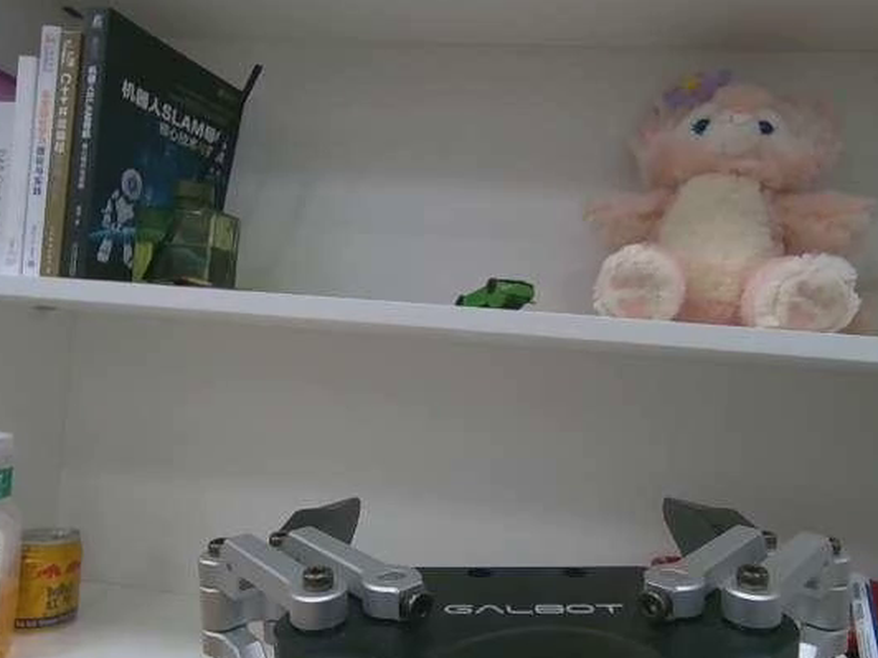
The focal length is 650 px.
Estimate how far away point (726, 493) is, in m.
0.694
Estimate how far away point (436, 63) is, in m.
0.741
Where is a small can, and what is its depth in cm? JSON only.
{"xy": [50, 576], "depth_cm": 63.9}
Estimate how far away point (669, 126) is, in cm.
63.4
